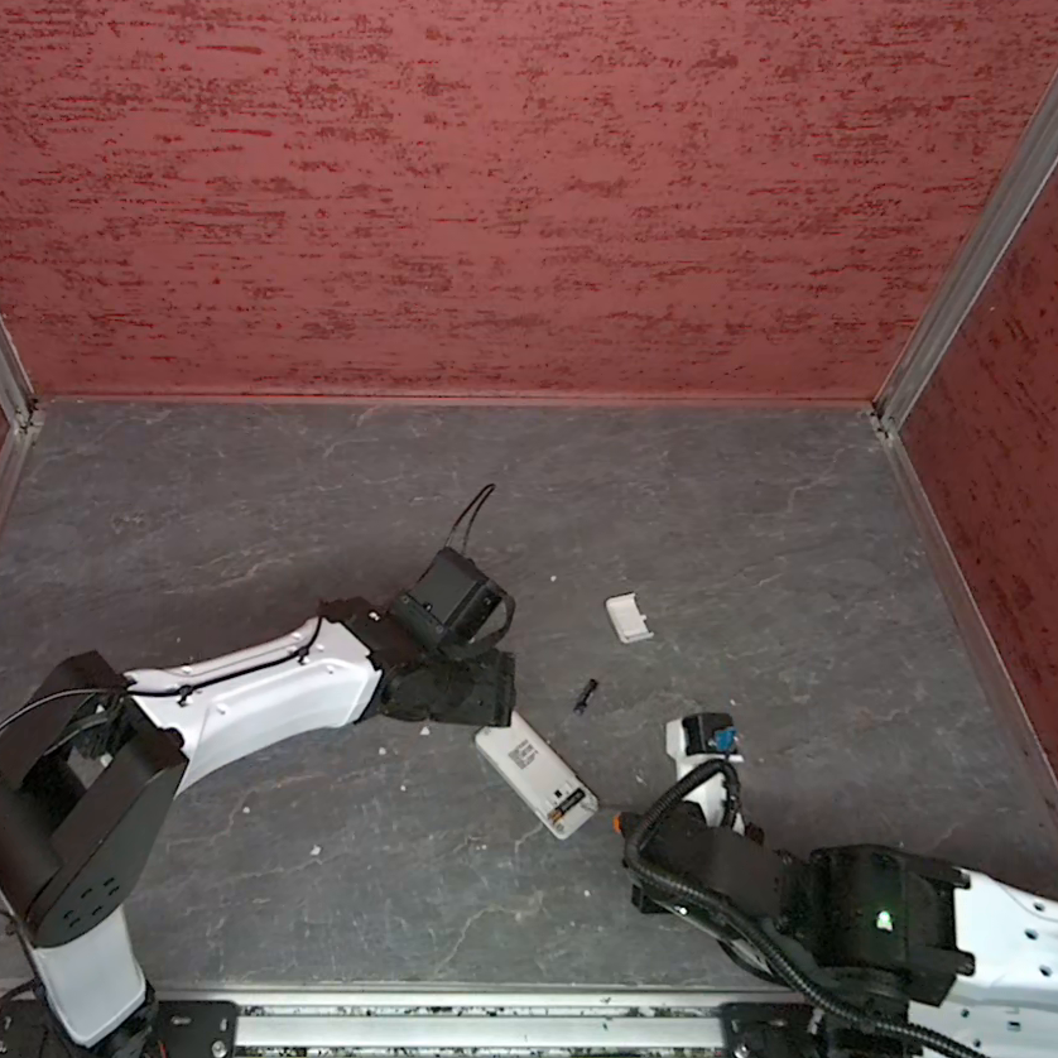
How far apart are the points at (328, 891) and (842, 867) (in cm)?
45.9
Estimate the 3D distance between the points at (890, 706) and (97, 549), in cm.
90.1
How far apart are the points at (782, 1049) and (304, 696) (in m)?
0.523
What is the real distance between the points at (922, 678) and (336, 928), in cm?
66.6
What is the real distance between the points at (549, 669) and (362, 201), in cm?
55.9
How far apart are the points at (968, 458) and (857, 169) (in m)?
0.382
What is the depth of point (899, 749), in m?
0.930
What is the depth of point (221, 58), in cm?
90.6
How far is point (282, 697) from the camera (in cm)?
56.0
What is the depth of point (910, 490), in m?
1.216
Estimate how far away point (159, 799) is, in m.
0.474
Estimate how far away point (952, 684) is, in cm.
98.0
